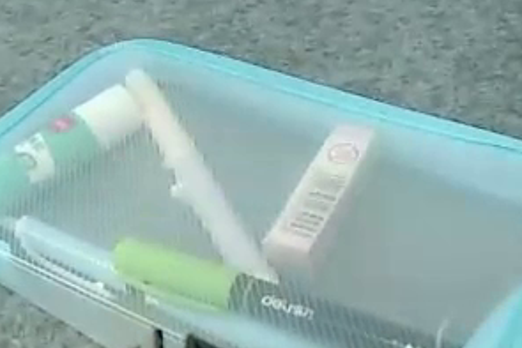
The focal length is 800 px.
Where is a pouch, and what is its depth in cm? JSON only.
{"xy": [466, 237], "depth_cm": 26.2}
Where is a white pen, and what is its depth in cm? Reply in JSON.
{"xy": [191, 172], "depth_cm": 30.2}
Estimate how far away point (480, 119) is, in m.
0.30
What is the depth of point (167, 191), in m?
0.30
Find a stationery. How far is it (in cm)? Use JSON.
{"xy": [220, 276], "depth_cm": 26.4}
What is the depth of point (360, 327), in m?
0.24
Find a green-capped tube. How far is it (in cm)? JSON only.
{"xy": [50, 156], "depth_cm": 31.4}
